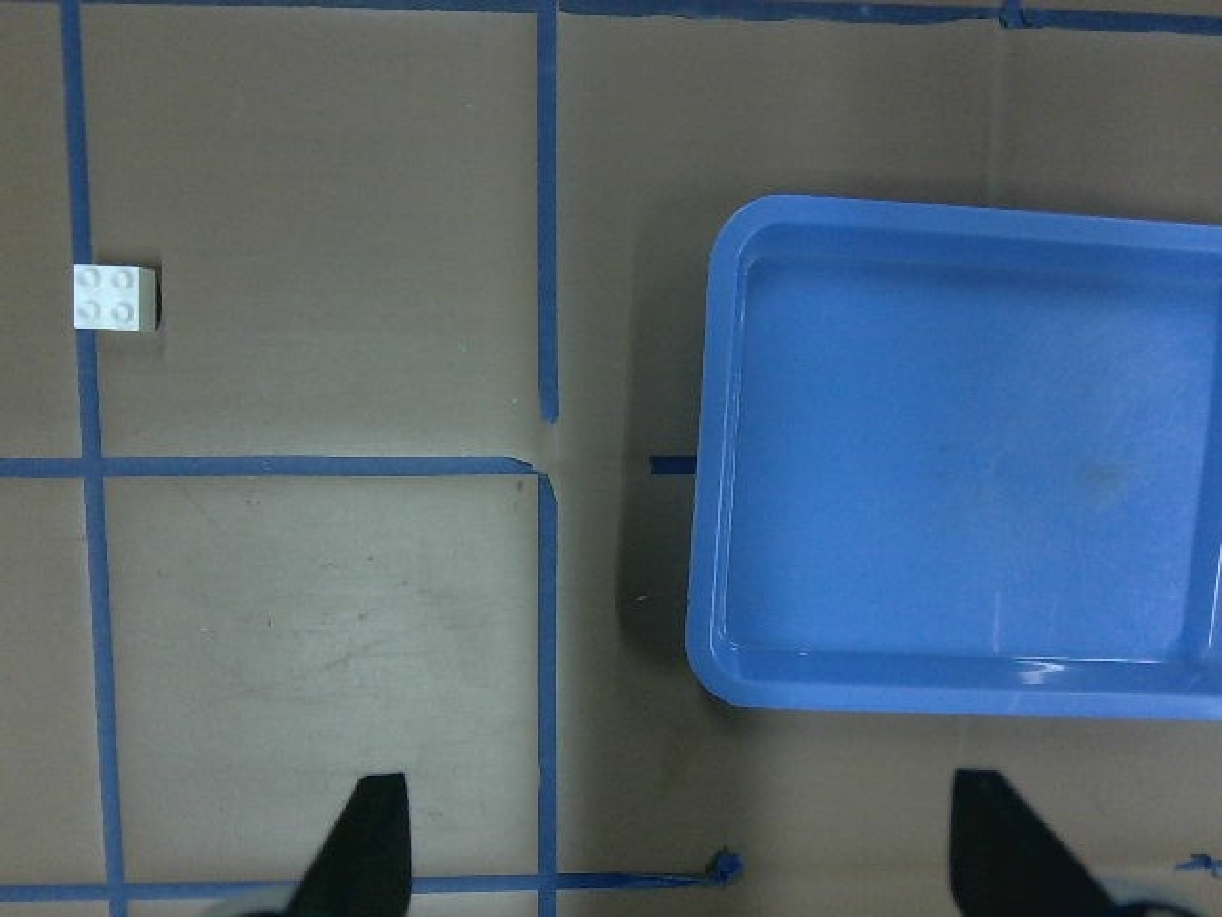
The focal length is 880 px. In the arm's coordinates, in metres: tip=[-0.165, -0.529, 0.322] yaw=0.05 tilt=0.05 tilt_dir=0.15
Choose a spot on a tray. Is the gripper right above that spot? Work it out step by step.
Tray: pixel (961, 457)
Spot straight below the gripper: (608, 506)
Offset right in the picture ≈ 0.197 m
Offset up in the picture ≈ 0.024 m
Picture right, in the arm's axes = (cos(yaw), sin(yaw)) = (cos(0.05), sin(0.05)) = (0.999, 0.050)
Picture up, in the arm's axes = (-sin(yaw), cos(yaw)) = (-0.050, 0.999)
Move = offset right × picture right + offset up × picture up = 0.197 × (0.999, 0.050) + 0.024 × (-0.050, 0.999) = (0.196, 0.034) m
New position = tip + move = (-0.165, -0.529) + (0.196, 0.034) = (0.031, -0.495) m
Length of the move = √(0.196² + 0.034²) = 0.199 m
Lined up (within 0.02 m)? 0.199 ≥ 0.02, so no
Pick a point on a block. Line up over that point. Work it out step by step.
Block: pixel (111, 295)
Spot straight below the gripper: (608, 506)
Offset right in the picture ≈ -0.256 m
Offset up in the picture ≈ 0.116 m
Picture right, in the arm's axes = (cos(yaw), sin(yaw)) = (cos(0.05), sin(0.05)) = (0.999, 0.050)
Picture up, in the arm's axes = (-sin(yaw), cos(yaw)) = (-0.050, 0.999)
Move = offset right × picture right + offset up × picture up = -0.256 × (0.999, 0.050) + 0.116 × (-0.050, 0.999) = (-0.262, 0.103) m
New position = tip + move = (-0.165, -0.529) + (-0.262, 0.103) = (-0.427, -0.426) m
Length of the move = √((-0.262)² + 0.103²) = 0.282 m
Lined up already (within 0.02 m)? 0.282 ≥ 0.02, so no
